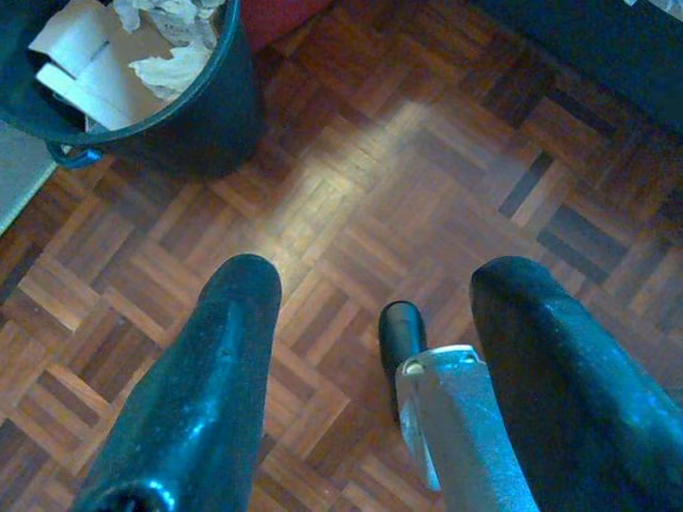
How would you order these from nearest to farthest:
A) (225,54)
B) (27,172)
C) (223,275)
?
(223,275) < (225,54) < (27,172)

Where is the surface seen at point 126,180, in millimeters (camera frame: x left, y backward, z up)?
(347, -691, 123)

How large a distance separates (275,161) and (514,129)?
15.09 inches

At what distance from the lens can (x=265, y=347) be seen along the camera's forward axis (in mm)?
82

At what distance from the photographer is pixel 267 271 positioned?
94 mm

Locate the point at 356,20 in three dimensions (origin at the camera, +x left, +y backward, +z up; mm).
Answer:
(-27, -689, 383)

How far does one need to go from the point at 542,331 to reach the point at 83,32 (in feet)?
2.073

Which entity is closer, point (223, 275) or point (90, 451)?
point (223, 275)

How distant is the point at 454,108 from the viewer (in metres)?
0.680

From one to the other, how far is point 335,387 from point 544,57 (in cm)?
62.0

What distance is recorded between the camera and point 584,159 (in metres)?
0.670

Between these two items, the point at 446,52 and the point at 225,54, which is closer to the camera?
the point at 225,54

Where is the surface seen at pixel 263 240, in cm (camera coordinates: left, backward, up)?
(12.3, -67.6, 2.5)

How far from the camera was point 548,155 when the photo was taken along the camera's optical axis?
0.671m

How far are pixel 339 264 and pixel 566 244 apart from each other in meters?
0.355

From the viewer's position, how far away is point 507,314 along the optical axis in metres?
0.084

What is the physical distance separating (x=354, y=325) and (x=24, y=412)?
1.773ft

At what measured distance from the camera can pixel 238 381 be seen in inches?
2.46

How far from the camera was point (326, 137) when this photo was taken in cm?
68.1

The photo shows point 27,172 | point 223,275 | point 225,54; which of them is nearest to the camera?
point 223,275

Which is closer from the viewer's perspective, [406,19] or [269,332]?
[269,332]

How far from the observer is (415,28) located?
0.688 meters

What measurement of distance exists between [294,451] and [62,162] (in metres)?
0.502
